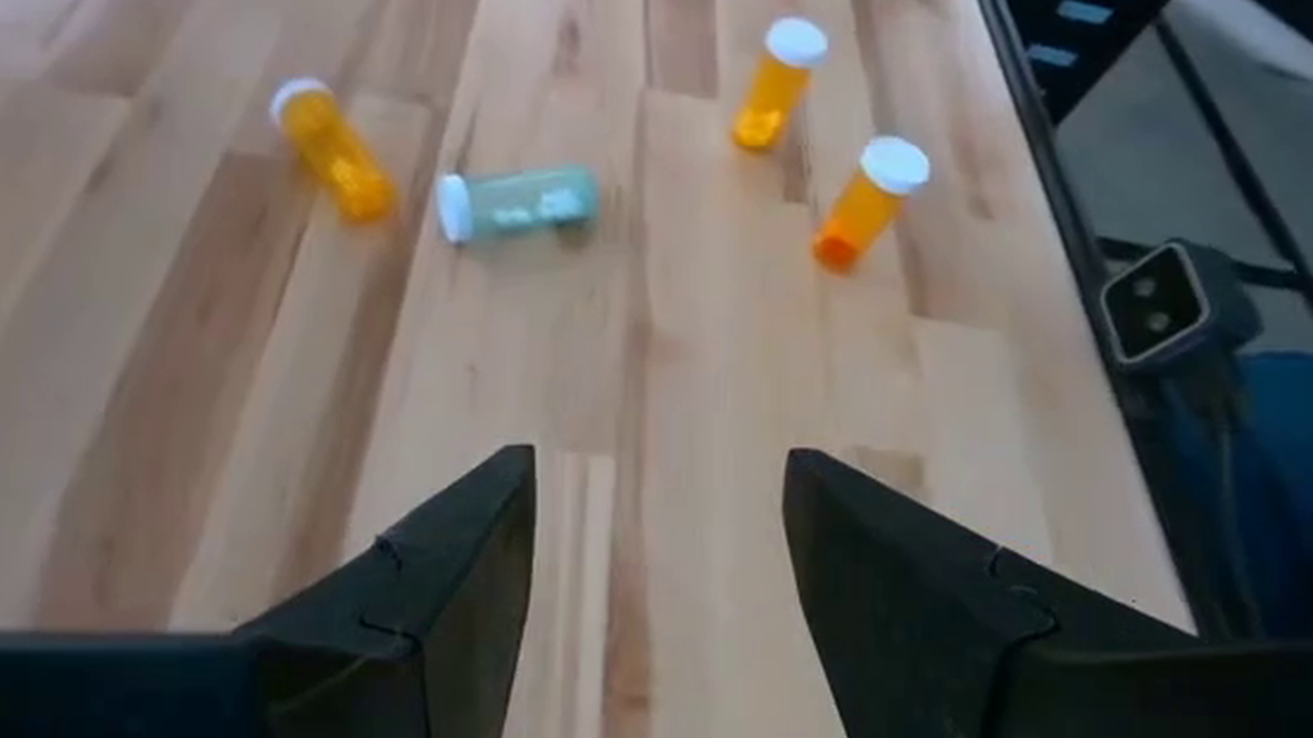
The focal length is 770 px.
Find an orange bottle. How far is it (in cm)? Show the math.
Pixel: (334, 148)
Edges: (283, 84), (382, 221)
Span in pixels = √((382 - 283)² + (221 - 84)²) = 169 px
True span ≈ 6.9 cm
Depth = focal length × true span / span in pixels = 770 × 6.9 / 169 = 31.4 cm
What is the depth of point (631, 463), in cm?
29.2
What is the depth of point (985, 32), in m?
0.49
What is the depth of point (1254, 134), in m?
2.24
